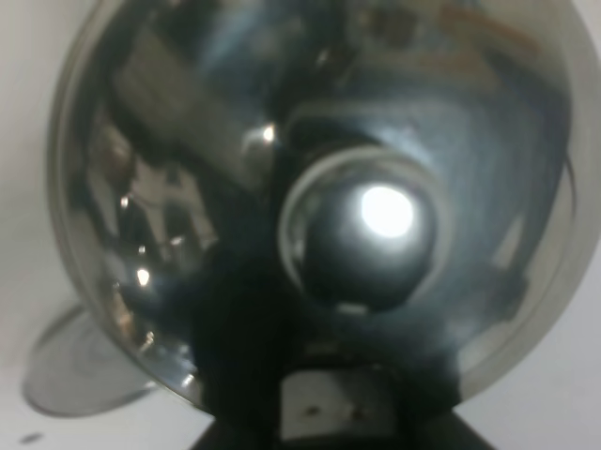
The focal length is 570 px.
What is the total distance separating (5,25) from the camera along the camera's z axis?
166 millimetres

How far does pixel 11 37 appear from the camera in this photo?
0.170 meters

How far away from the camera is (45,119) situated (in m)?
0.195

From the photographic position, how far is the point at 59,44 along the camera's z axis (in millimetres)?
179

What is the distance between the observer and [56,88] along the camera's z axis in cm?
18.7

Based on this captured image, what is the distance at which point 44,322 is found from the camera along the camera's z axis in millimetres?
258

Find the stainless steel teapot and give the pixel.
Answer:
[362, 230]
